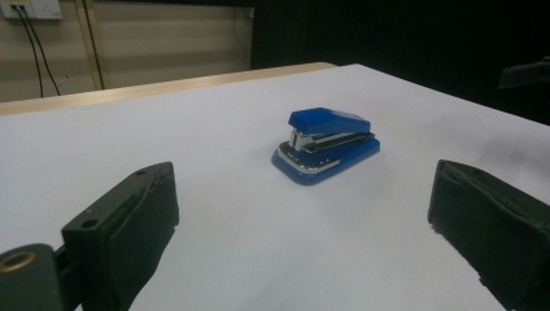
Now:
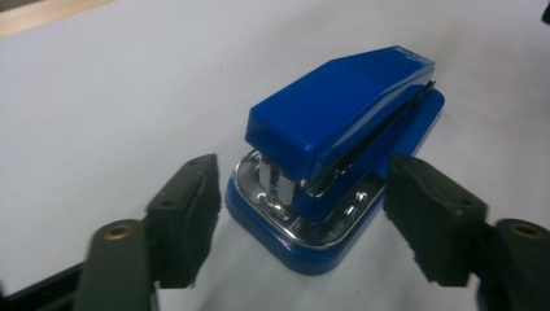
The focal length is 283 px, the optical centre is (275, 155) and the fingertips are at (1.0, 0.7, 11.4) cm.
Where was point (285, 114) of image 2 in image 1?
[303, 115]
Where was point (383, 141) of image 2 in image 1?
[343, 147]
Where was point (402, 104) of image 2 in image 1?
[352, 133]
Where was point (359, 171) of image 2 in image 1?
[330, 153]
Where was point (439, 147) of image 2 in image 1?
[373, 161]
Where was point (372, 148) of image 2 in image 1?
[337, 147]
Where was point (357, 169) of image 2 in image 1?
[329, 152]
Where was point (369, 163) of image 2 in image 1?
[335, 154]
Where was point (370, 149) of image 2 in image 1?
[336, 147]
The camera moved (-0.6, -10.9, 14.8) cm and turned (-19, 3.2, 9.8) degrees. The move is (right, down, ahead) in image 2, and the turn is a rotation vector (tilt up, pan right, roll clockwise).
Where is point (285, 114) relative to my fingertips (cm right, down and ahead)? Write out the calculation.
Match in image 1: (303, 115)
Lens distortion: small
With the camera's turn undone = (303, 115) rotated by (19, -3.2, -9.8) degrees = (273, 8)
Parallax in y = 8 − 114 = -106 px
Pixels from centre = 8 − 155 = -147 px
Depth = (focal length × move down − pixels from centre × move ahead) / parallax = (283 × (-10.9) − (-147) × 14.8) / (-106) = (-3084.7 − (-2175.6)) / (-106) = -909.1 / (-106) = 8.6 cm
Right of the camera = (x − centre x) × depth / focal length = (285 − 275) × 8.6 / 283 = 0.3 cm
Down from the camera = (y − centre y) × depth / focal length = (114 − 155) × 8.6 / 283 = -1.2 cm
Offset = (right, down, depth) − fingertips = (0.3, -1.2, 8.6) − (1.0, 0.7, 11.4) = (-0.7, -1.9, -2.8) cm
Between the fingers? no
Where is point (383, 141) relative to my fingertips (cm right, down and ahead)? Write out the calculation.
Match in image 1: (343, 147)
Lens distortion: small
With the camera's turn undone = (343, 147) rotated by (19, -3.2, -9.8) degrees = (320, 38)
Parallax in y = 38 − 141 = -103 px
Pixels from centre = 38 − 155 = -117 px
Depth = (focal length × move down − pixels from centre × move ahead) / parallax = (283 × (-10.9) − (-117) × 14.8) / (-103) = (-3084.7 − (-1731.6)) / (-103) = -1353.1 / (-103) = 13.1 cm
Right of the camera = (x − centre x) × depth / focal length = (383 − 275) × 13.1 / 283 = 5.0 cm
Down from the camera = (y − centre y) × depth / focal length = (141 − 155) × 13.1 / 283 = -0.6 cm
Offset = (right, down, depth) − fingertips = (5.0, -0.6, 13.1) − (1.0, 0.7, 11.4) = (4.0, -1.3, 1.7) cm
Between the fingers? no
